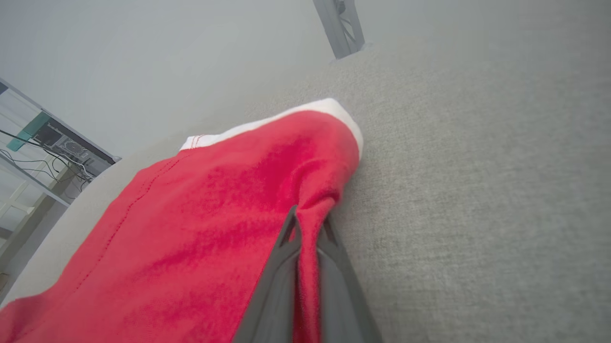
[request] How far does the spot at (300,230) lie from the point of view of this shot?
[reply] 8.3 cm
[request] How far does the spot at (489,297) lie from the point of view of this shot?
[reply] 7.9 cm
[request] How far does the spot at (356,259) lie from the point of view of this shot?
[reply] 10.7 cm
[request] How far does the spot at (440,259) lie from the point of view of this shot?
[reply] 9.2 cm
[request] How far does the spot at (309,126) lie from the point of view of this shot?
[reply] 11.0 cm
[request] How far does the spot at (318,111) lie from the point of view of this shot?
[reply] 12.3 cm
